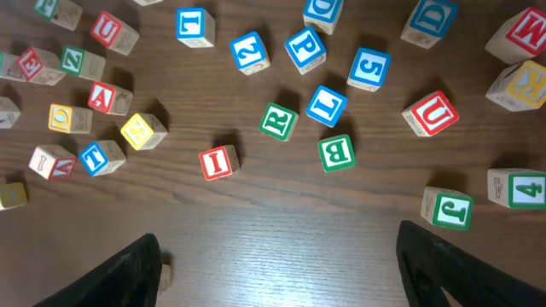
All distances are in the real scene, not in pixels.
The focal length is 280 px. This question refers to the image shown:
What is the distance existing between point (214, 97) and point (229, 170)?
0.286ft

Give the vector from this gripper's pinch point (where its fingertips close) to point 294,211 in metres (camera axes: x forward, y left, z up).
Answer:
(0.205, -0.027, -0.029)

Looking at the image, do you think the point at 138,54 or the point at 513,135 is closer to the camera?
the point at 513,135

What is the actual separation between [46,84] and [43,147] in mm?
86

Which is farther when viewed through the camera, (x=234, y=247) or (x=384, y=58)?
(x=234, y=247)

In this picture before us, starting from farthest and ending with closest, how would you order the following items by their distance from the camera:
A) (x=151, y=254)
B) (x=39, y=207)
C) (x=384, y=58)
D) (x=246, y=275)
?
(x=39, y=207), (x=246, y=275), (x=384, y=58), (x=151, y=254)

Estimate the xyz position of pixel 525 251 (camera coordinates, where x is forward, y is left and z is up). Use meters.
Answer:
(0.260, -0.241, -0.095)

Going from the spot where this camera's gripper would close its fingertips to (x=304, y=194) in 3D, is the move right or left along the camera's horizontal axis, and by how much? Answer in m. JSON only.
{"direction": "right", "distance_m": 0.036}

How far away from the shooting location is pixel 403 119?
0.27 m

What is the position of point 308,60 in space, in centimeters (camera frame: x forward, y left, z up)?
(25.8, -3.6, 8.6)

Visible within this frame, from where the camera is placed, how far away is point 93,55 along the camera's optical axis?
0.32 m

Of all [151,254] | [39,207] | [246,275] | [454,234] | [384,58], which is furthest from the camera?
[39,207]

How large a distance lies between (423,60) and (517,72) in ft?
0.24

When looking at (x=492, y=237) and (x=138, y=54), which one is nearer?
(x=492, y=237)

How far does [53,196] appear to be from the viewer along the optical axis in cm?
36.0

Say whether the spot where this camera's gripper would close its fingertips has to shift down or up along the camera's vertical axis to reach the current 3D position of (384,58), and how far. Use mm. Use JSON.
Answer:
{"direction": "up", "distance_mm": 118}

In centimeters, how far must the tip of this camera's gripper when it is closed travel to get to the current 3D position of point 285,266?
23.0

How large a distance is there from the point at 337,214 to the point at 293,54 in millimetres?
168

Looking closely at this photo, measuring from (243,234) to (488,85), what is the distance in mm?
288

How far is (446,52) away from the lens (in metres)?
0.26

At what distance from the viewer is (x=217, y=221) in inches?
12.51

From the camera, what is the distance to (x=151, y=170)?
330 mm

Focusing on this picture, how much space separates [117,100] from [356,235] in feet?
0.98

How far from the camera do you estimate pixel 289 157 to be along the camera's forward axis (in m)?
0.30

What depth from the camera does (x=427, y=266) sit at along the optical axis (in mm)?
78

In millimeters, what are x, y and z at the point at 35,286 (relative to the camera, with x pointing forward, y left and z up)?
(374, 320, -184)

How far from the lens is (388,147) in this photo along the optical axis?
0.913ft
